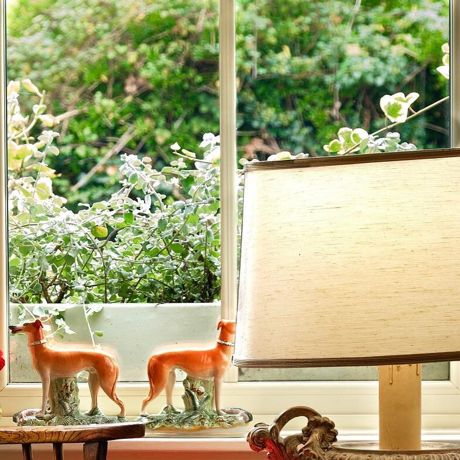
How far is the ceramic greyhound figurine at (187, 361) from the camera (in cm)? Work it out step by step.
Opposite edges: (147, 363), (231, 363)
True size ≈ 13.0 cm
Size in pixels = 231 − 147 = 84 px
Focal length ≈ 2500 px
Depth = focal length × true size / size in pixels = 2500 × 13.0 / 84 = 386.9 cm
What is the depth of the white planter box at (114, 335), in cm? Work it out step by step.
Opposite edges: (9, 340), (215, 339)
True size ≈ 33.2 cm
Size in pixels = √((215 − 9)² + (340 − 339)²) = 206 px
Depth = focal length × true size / size in pixels = 2500 × 33.2 / 206 = 402.9 cm
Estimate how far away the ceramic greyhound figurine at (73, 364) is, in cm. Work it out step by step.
Opposite edges: (9, 326), (124, 416)
True size ≈ 22.7 cm
Size in pixels = √((124 − 9)² + (416 − 326)²) = 146 px
Depth = focal length × true size / size in pixels = 2500 × 22.7 / 146 = 388.7 cm
